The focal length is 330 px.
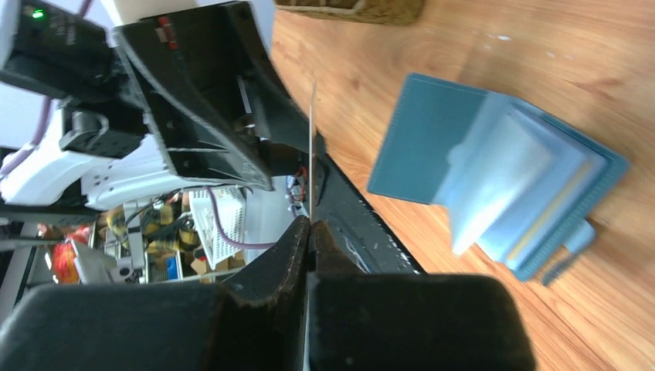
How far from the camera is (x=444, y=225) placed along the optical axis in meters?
0.299

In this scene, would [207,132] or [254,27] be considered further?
[254,27]

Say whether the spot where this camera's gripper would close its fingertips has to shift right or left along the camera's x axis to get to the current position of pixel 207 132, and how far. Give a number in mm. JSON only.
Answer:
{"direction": "left", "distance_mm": 69}

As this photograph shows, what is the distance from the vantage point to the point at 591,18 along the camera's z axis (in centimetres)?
18.8

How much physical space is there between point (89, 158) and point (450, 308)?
0.408 m

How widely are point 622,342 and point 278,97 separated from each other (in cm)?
25.6

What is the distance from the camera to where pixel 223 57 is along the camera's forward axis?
0.781ft

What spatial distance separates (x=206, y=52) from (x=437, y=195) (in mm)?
207

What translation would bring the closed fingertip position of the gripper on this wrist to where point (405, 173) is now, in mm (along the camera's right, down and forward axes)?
(68, -26, 104)

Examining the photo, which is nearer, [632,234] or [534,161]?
[632,234]

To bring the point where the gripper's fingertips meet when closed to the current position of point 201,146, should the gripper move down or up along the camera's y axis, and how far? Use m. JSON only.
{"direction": "up", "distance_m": 0.042}

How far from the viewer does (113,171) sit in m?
0.478

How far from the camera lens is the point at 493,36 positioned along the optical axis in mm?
242

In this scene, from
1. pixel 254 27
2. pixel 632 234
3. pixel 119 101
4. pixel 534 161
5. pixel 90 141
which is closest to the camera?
pixel 632 234

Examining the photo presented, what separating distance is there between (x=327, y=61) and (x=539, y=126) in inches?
12.93

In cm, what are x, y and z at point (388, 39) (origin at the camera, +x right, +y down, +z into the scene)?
(6.8, -15.2, 34.8)

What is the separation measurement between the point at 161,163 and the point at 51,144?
0.489 ft

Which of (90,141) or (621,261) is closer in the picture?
(621,261)

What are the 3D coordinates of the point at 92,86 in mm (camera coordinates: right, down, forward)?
(-180, -76, 255)

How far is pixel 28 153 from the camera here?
37.3 cm

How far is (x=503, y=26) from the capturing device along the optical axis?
0.235 m

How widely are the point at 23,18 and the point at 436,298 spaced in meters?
0.295

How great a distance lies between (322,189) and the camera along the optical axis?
20.20 inches

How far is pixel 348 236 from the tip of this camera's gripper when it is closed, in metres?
0.312

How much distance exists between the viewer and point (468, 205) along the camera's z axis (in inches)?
10.07

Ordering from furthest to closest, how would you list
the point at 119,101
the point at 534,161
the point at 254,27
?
the point at 119,101 → the point at 254,27 → the point at 534,161

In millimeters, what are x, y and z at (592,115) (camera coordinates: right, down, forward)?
(156, -39, 190)
